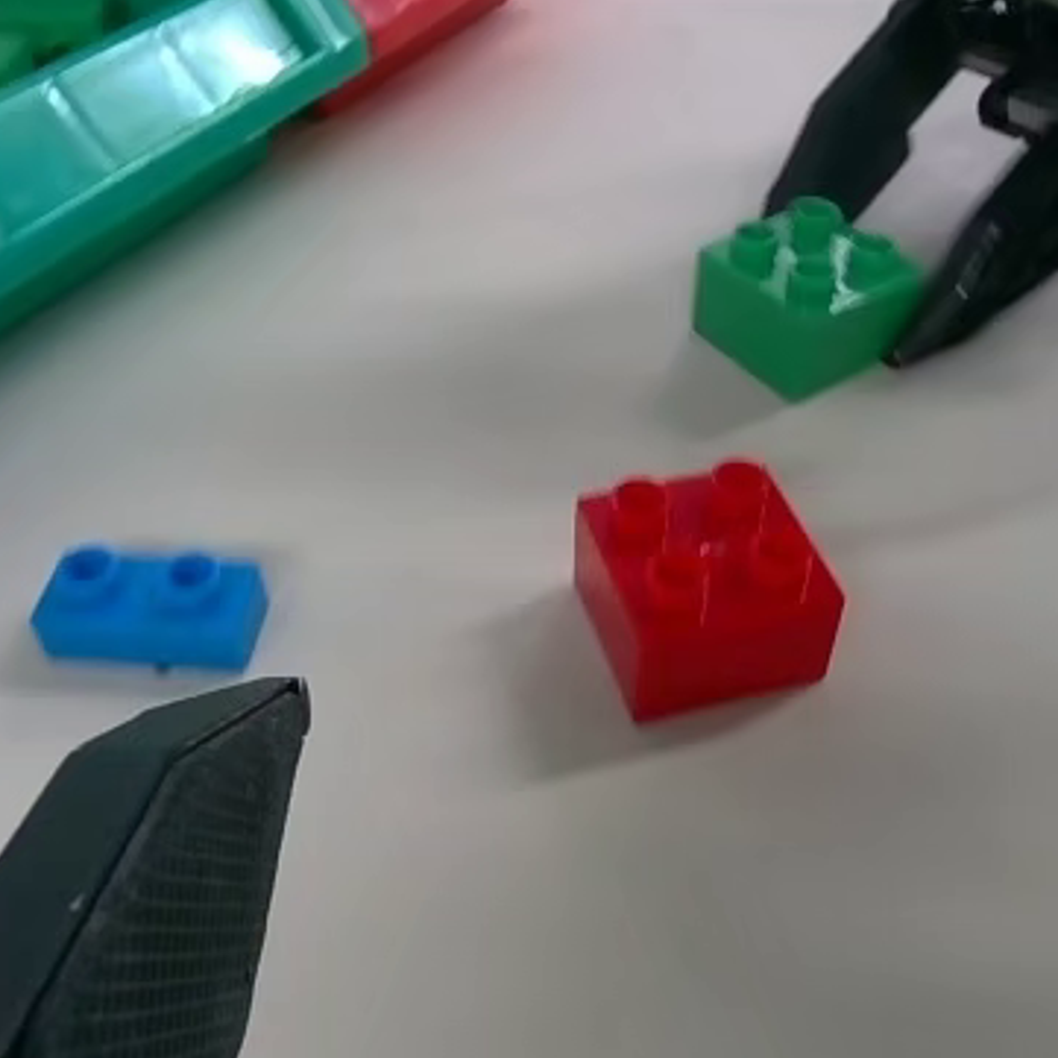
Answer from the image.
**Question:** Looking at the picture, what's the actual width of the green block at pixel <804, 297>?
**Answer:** 0.039 metres.

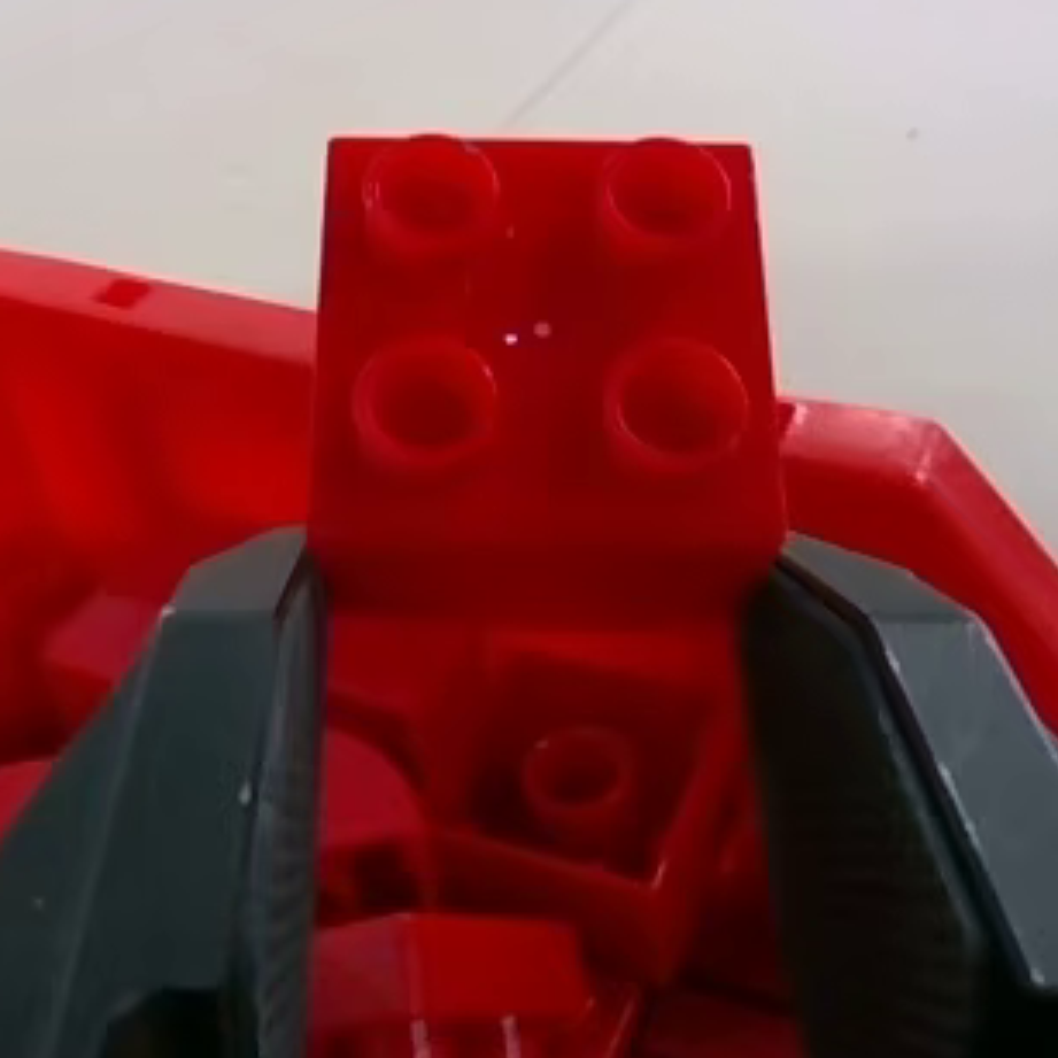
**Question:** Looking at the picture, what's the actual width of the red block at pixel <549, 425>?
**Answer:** 0.032 metres.

